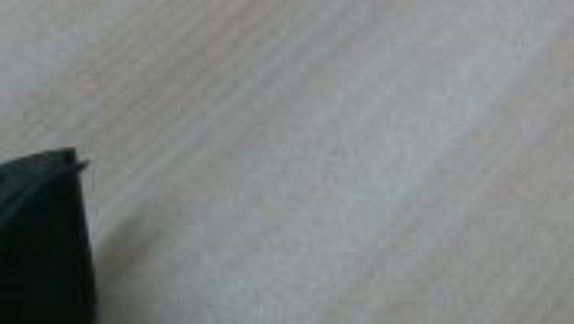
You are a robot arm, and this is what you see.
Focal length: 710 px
the spot at pixel (x=342, y=260) distance to camera	4 inches
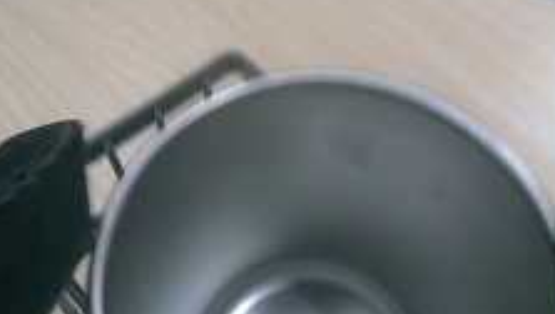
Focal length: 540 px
the spot at pixel (x=506, y=53) distance to camera	13 inches
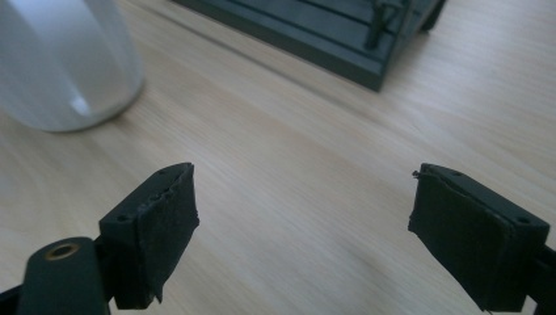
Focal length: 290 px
the spot at pixel (x=346, y=179) distance to camera	6 inches
